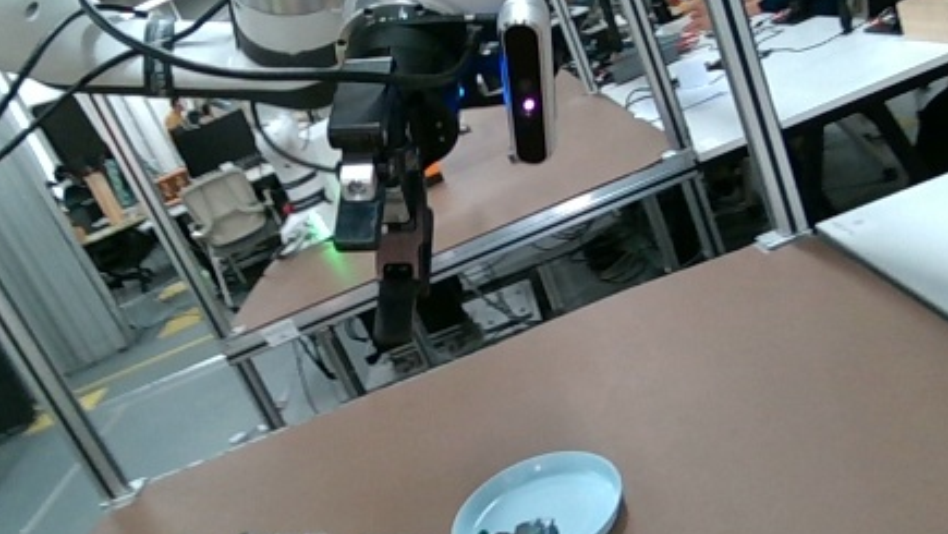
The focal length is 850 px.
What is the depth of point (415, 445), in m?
1.151
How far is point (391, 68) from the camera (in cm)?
44.5
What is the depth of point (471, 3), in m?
0.456
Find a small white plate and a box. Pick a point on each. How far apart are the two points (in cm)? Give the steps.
Small white plate: at (565, 487), depth ≈ 90.5 cm
Box: at (944, 14), depth ≈ 179.2 cm
Offset in the image plane ≈ 123.9 cm
Depth offset = 179.2 - 90.5 = 88.7 cm
Total distance = √(offset in the image plane² + depth offset²) = √(123.9² + 88.7²) = 152.4 cm
